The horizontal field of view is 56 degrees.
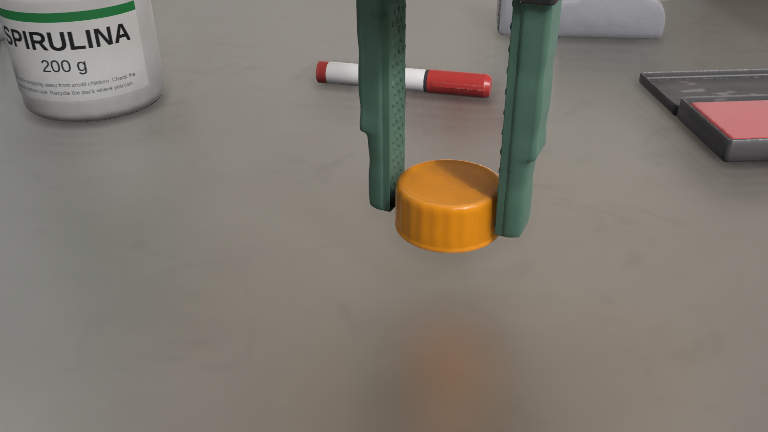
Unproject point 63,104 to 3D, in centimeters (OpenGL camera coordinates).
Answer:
(-21.9, 7.6, -49.5)

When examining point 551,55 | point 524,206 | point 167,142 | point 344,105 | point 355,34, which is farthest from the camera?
point 355,34

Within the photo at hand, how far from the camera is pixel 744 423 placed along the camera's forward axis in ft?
0.863

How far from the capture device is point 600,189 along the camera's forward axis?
417mm

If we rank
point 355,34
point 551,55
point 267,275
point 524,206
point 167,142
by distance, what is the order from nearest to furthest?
point 551,55 → point 524,206 → point 267,275 → point 167,142 → point 355,34

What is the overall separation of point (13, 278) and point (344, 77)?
29.2 cm

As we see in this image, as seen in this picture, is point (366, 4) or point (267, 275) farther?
point (267, 275)

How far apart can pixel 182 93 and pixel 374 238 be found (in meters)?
0.258

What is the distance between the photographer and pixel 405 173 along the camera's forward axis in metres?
0.322

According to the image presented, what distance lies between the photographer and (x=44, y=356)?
0.297 meters

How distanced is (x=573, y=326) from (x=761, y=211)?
158 mm

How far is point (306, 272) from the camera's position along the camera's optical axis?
34.7 cm

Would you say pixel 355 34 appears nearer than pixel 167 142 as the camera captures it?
No

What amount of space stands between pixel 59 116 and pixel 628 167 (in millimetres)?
379

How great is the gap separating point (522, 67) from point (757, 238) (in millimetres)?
187

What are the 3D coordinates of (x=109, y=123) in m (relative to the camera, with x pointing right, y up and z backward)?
(-0.192, 0.065, -0.506)

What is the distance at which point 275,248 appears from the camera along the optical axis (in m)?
0.366

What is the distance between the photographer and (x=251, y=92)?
21.89 inches

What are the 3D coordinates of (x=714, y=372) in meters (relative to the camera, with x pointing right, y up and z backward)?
(0.130, -0.062, -0.286)

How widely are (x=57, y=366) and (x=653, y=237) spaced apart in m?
0.286

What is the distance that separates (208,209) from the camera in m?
0.401

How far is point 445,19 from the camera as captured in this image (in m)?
0.729

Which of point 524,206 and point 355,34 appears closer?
point 524,206
